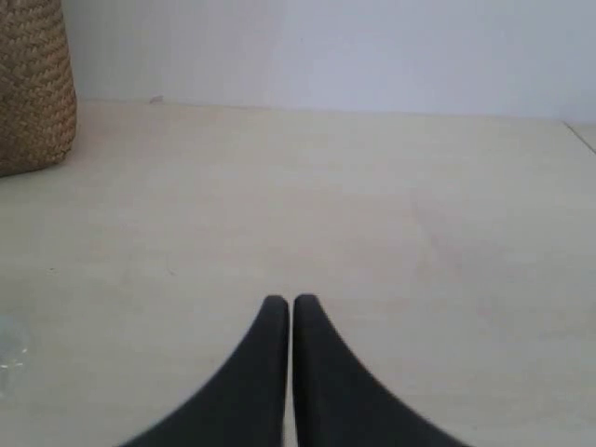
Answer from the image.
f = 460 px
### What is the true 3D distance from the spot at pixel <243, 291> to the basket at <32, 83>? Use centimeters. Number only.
30.6

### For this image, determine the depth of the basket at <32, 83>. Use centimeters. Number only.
46.4

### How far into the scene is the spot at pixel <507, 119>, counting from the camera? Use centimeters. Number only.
67.9

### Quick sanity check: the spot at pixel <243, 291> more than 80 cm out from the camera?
No.

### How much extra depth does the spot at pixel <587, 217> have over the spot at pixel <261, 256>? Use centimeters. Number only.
7.1

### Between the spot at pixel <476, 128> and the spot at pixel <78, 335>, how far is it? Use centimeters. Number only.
55.7

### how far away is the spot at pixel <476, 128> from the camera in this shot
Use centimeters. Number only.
65.1

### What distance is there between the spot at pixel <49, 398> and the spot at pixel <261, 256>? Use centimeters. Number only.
18.6

